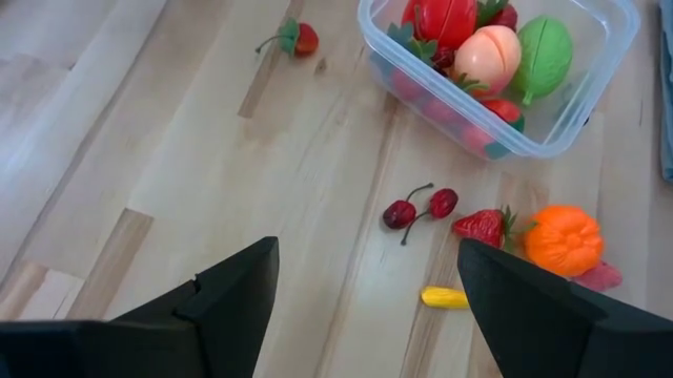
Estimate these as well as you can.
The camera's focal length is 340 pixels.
Suppose the orange pumpkin gets flicked horizontally so it leaves the picture as soon as possible. Does it go left or right? Answer: Right
To widen the gap between the orange pumpkin and the yellow pepper @ (x=440, y=297), which way in the picture should the orange pumpkin be slid, left or right? Answer: Right
Would the yellow pepper @ (x=440, y=297) survive a crop that discards everything to the left of the gripper? Answer: Yes
